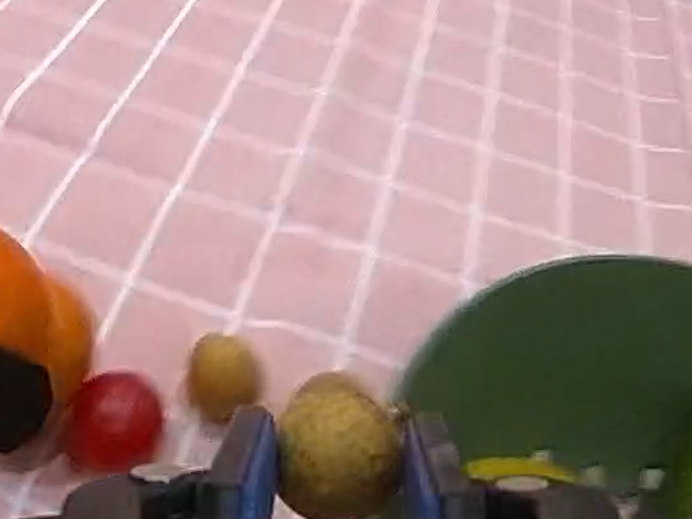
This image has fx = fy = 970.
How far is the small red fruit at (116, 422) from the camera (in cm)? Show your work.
Actual size ≈ 2.6 cm
Edges: (69, 414), (161, 431)
Apparent size = √((161 - 69)² + (431 - 414)²) = 94 px
Depth = focal length · actual size / apparent size = 970 · 2.6 / 94 = 26.8 cm
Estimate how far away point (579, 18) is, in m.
0.556
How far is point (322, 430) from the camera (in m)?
0.140
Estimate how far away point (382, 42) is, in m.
0.478
